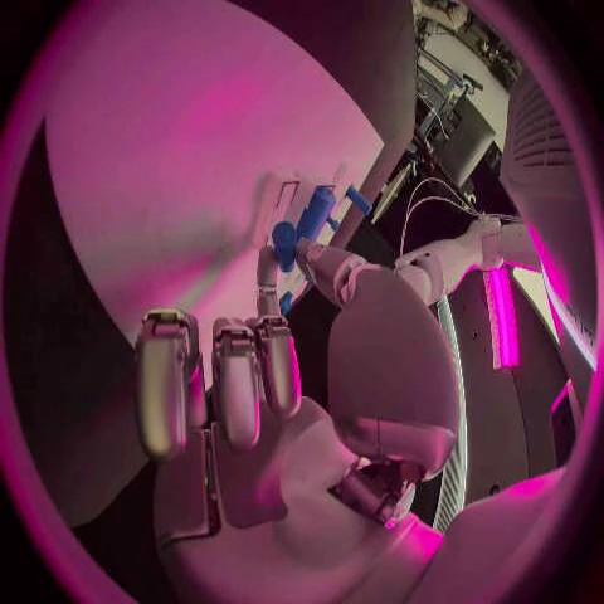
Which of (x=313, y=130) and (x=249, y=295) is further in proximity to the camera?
(x=249, y=295)

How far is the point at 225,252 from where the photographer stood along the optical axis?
0.117 m

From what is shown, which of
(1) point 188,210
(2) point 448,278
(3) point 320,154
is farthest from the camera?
(2) point 448,278

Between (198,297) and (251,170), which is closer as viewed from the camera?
(251,170)

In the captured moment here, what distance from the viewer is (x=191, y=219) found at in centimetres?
7.6

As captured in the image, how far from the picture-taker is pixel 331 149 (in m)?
0.137

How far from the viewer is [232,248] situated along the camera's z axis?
12.1cm

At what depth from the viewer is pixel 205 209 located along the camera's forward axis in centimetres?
8.0

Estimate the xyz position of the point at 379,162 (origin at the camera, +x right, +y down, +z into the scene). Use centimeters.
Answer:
(18.2, -24.8, 30.4)

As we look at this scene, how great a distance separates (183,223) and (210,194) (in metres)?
0.019

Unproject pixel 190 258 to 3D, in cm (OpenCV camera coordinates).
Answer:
(-6.6, -2.1, 9.2)

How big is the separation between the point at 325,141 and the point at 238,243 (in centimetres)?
10.3

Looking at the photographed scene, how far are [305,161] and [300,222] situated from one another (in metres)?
0.043

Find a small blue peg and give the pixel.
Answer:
[285, 243]

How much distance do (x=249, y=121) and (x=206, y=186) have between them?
35 mm

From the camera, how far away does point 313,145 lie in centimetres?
11.6

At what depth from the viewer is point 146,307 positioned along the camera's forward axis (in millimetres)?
80

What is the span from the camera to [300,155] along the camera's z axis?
0.369 ft
